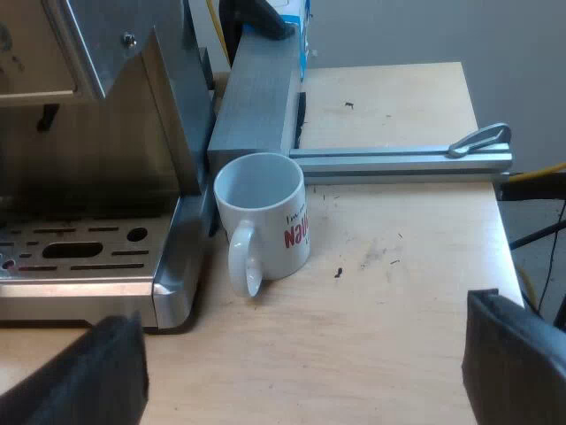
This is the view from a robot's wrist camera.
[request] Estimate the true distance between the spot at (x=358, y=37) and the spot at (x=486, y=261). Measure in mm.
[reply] The estimated distance from the spot at (x=486, y=261) to the spot at (x=358, y=37) is 1038 mm.
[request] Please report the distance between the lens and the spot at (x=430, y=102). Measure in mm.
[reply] The spot at (x=430, y=102) sits 716 mm from the camera.
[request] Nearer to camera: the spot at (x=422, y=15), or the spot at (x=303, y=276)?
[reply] Of the spot at (x=303, y=276) and the spot at (x=422, y=15), the one nearer the lens is the spot at (x=303, y=276).
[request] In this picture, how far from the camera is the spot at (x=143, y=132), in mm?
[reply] The estimated depth of the spot at (x=143, y=132) from the camera is 491 mm.
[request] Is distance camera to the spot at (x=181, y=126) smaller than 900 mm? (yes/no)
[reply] yes
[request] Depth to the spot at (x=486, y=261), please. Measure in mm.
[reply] Measured from the camera, the spot at (x=486, y=261) is 510 mm away.
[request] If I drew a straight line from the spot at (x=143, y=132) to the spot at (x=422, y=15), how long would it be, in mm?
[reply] As the crow flies, the spot at (x=143, y=132) to the spot at (x=422, y=15) is 1069 mm.
